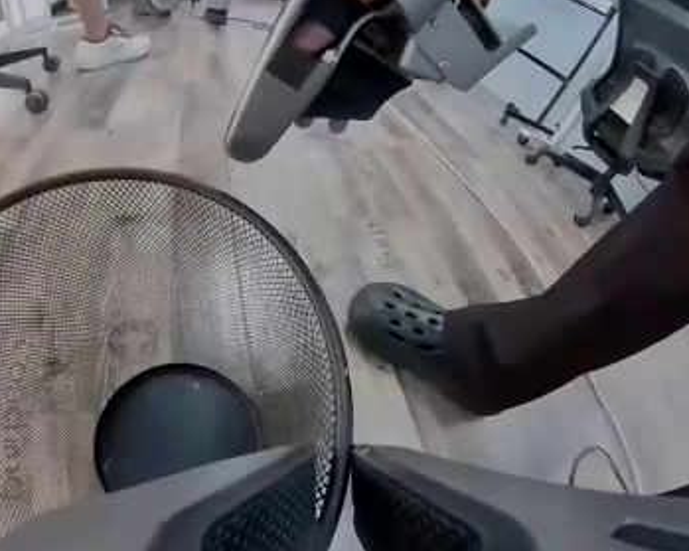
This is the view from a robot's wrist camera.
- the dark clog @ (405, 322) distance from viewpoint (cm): 39
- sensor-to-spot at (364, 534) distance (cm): 9
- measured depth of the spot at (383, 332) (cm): 40
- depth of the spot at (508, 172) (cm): 105
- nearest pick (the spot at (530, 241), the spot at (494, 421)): spot at (494, 421)
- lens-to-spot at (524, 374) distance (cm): 31
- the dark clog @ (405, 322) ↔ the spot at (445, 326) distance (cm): 5
